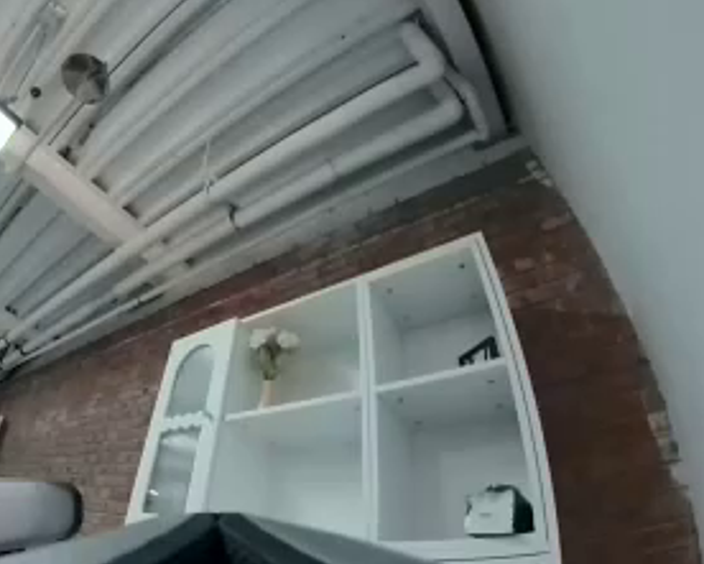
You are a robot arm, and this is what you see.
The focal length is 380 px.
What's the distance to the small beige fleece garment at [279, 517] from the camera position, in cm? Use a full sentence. I don't see any small beige fleece garment in this image.
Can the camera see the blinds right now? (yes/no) no
Does this frame include the white wall shelf? (yes/no) yes
Looking at this photo, what's the depth of pixel [177, 54], in cm? Use a full sentence. Along the camera's viewing axis, pixel [177, 54] is 146 centimeters out.
